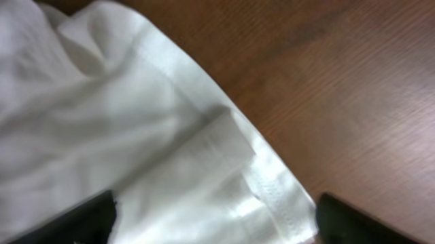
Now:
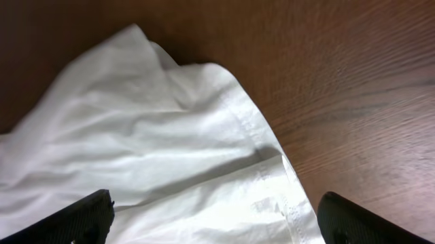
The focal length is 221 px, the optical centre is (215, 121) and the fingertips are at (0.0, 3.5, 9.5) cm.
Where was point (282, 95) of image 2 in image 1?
[213, 29]
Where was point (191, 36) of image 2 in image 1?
out of view
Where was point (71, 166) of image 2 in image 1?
out of view
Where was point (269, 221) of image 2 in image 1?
[243, 213]
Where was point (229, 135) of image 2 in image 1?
[163, 101]
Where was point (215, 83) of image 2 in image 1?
[123, 31]
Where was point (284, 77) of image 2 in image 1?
[210, 5]
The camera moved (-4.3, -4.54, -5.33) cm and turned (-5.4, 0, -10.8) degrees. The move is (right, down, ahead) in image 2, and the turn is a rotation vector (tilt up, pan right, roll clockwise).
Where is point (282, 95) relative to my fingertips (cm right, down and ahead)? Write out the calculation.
Same point in image 1: (213, 29)
Lens distortion: small
Without the rotation = (213, 29) rotated by (5.4, 0, 10.8) degrees = (233, 5)
Parallax in y = 5 - 95 = -90 px
Pixels from centre = 5 - 121 = -116 px
Depth = (focal length * move down - pixels from centre * move ahead) / parallax = (221 * (-4.54) - (-116) * (-5.33)) / (-90) = (-1003.34 - 618.28) / (-90) = -1621.62 / (-90) = 18.0 cm
Right of the camera = (x - centre x) * depth / focal length = (282 - 215) * 18.0 / 221 = 5.5 cm
Down from the camera = (y - centre y) * depth / focal length = (95 - 121) * 18.0 / 221 = -2.1 cm
Offset = (right, down, depth) - fingertips = (5.5, -2.1, 18.0) - (0.0, 3.5, 9.5) = (5.5, -5.6, 8.5) cm
If I closed now, would that point be between the fingertips? no
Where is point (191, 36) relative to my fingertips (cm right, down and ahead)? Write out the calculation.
Same point in image 1: out of view, so can't triangulate
Depth by eye ~ 18.1 cm
Right of the camera = (x - centre x) * depth / focal length = (191 - 215) * 18.1 / 221 = -2.0 cm
Down from the camera = (y - centre y) * depth / focal length = (36 - 121) * 18.1 / 221 = -7.0 cm
Offset = (right, down, depth) - fingertips = (-2.0, -7.0, 18.1) - (0.0, 3.5, 9.5) = (-2.0, -10.5, 8.6) cm
If I closed now, would that point be between the fingertips? no
